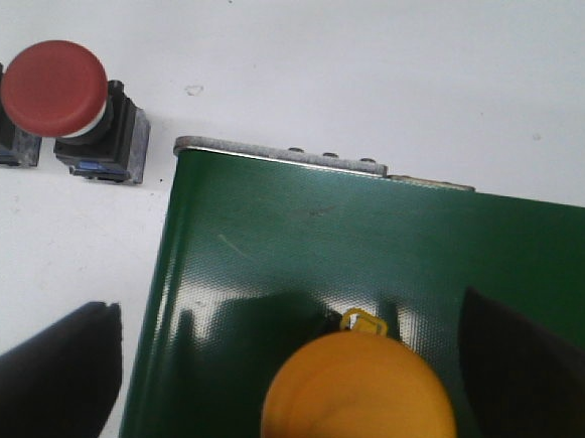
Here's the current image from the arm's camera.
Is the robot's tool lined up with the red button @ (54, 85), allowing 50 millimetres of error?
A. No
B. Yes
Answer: A.
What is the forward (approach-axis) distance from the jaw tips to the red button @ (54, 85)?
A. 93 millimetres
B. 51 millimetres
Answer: A.
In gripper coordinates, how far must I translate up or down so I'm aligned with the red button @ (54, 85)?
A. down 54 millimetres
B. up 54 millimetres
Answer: B.
